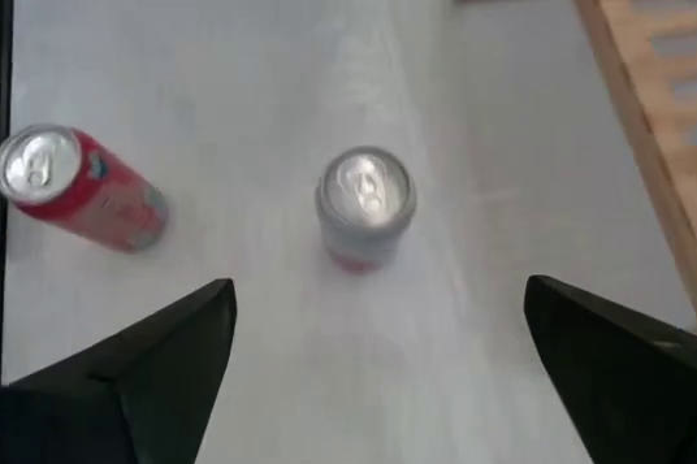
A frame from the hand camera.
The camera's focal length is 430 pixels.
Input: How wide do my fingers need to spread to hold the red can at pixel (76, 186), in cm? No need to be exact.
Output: 6 cm
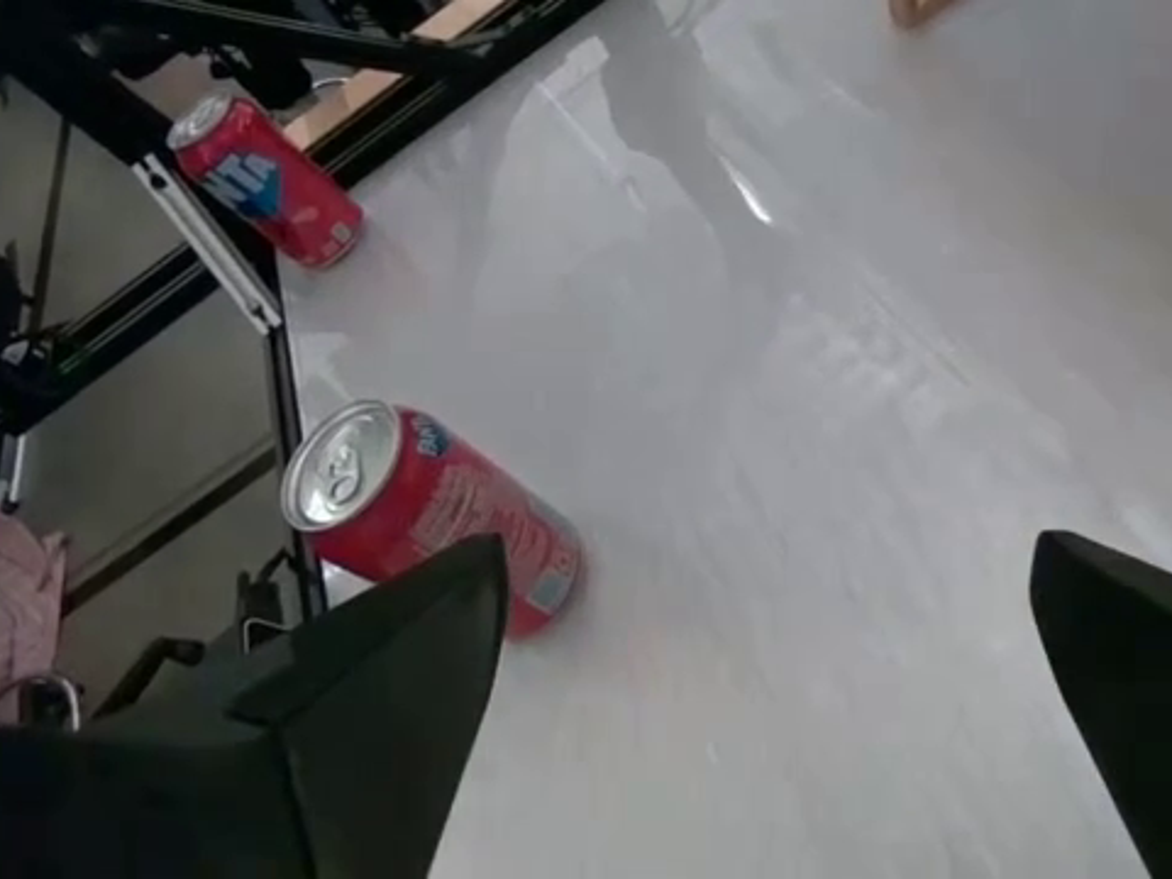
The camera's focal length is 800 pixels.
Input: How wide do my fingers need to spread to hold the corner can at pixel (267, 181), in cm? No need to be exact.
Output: 6 cm
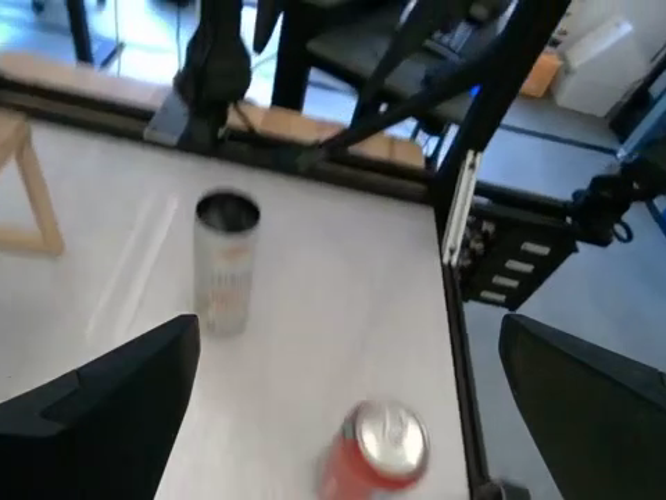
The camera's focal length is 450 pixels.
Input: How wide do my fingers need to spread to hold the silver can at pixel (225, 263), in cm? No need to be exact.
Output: 5 cm
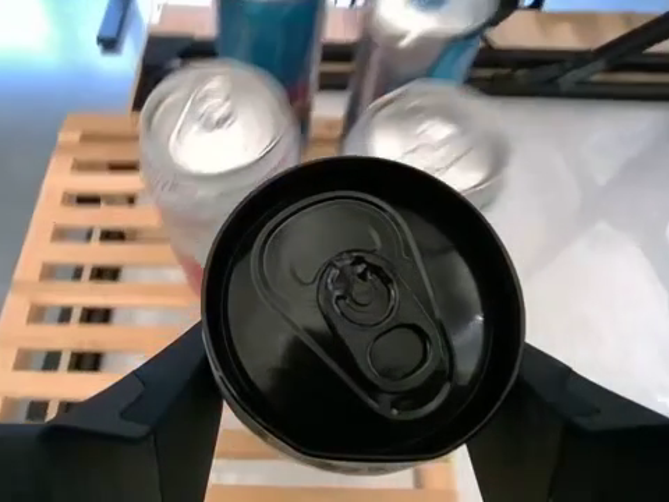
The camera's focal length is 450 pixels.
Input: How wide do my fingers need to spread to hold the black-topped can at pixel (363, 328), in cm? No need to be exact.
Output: 5 cm
